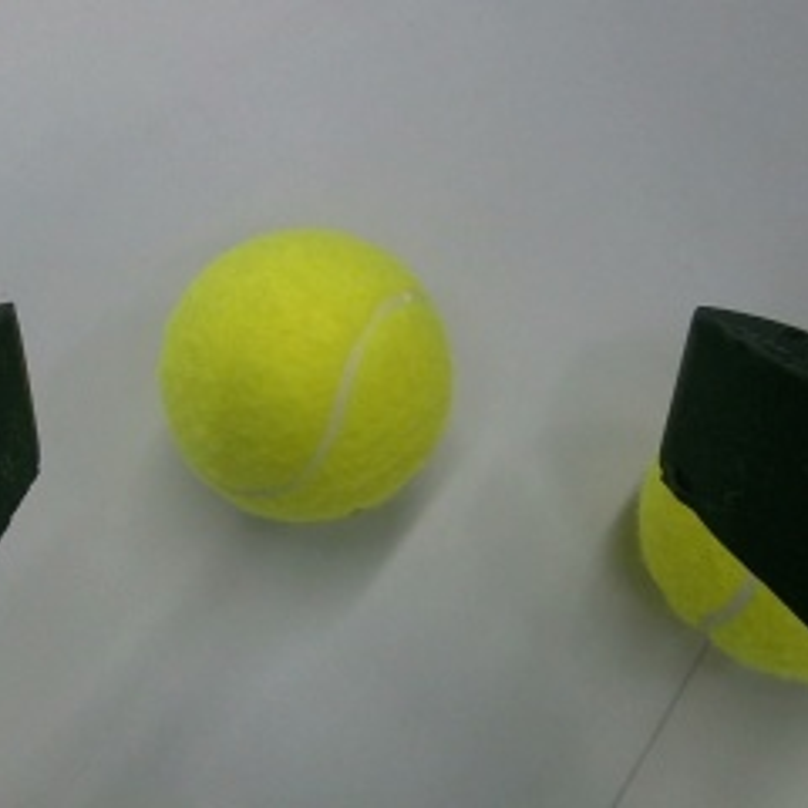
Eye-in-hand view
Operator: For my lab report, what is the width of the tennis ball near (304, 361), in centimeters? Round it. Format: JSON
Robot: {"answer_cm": 6}
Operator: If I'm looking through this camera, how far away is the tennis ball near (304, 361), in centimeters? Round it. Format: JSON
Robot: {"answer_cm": 14}
